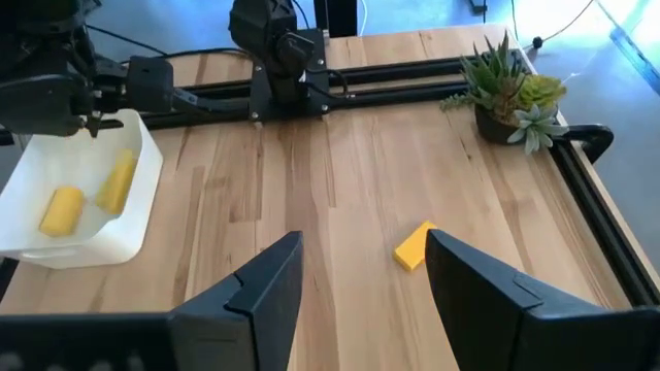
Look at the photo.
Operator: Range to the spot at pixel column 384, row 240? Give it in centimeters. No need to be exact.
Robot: 41 centimeters or so.
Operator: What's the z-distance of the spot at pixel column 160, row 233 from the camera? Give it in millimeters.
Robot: 436 millimeters from the camera.
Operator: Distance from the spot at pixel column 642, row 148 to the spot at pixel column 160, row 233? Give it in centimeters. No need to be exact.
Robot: The distance is about 191 centimeters.
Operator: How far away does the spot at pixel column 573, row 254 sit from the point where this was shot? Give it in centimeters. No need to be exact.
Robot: About 39 centimeters from the camera.
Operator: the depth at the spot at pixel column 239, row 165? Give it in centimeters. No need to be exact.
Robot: That's 49 centimeters.
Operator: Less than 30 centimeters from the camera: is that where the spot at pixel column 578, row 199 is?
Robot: no
